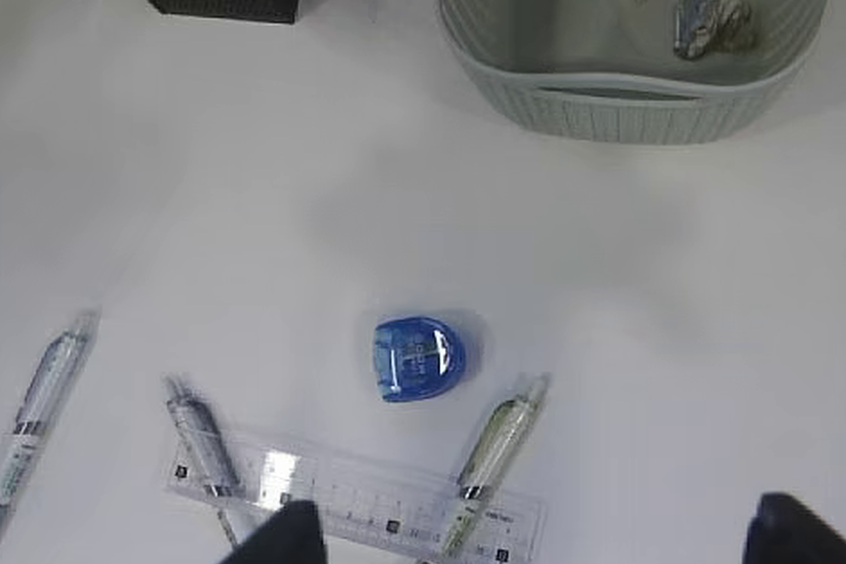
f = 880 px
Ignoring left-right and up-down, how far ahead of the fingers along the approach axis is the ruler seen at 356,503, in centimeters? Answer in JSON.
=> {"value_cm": 23.3}
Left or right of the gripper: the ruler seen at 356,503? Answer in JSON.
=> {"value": "left"}
